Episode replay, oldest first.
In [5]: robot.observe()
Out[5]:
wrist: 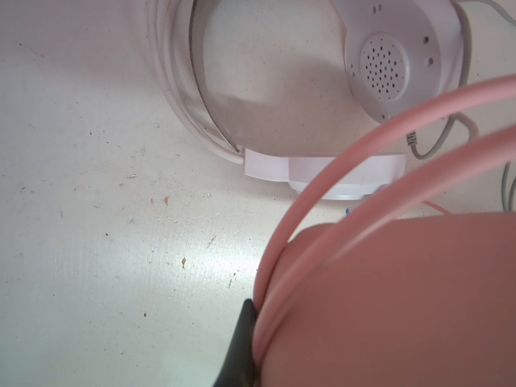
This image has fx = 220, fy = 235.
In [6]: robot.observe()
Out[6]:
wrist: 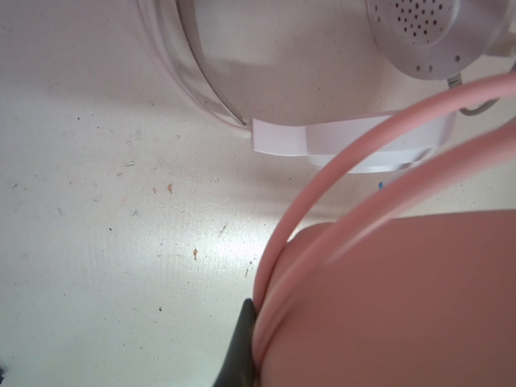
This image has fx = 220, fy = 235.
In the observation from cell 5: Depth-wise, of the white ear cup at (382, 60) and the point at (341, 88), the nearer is the white ear cup at (382, 60).
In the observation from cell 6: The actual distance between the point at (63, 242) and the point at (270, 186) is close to 18.0 centimetres.
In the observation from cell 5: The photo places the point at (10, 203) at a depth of 17.5 centimetres.
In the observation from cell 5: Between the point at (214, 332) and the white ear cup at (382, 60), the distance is 30.4 centimetres.
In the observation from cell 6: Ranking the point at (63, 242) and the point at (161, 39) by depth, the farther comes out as the point at (63, 242).
